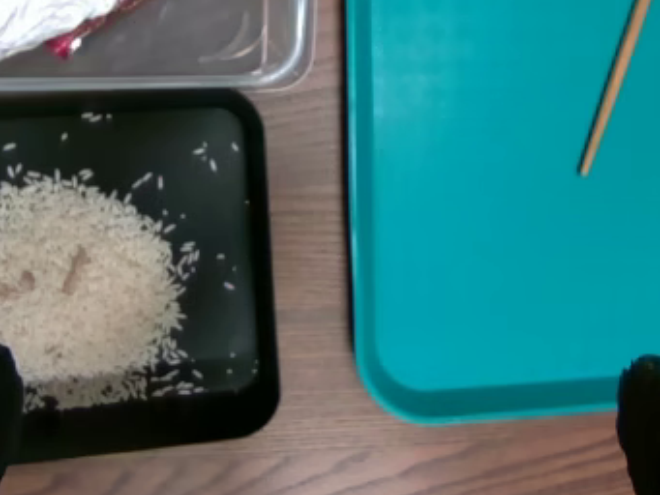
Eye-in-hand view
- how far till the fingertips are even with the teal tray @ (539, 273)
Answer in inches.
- Approx. 9.8 inches.
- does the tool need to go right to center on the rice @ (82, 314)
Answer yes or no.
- No.
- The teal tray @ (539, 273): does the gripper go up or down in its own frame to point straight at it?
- Down.
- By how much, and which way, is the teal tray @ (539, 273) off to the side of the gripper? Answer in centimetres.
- Right: 13.4 centimetres.
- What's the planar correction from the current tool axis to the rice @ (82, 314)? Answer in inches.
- Left: 5.3 inches, down: 6.4 inches.
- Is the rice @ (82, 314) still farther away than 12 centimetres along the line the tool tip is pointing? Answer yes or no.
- Yes.
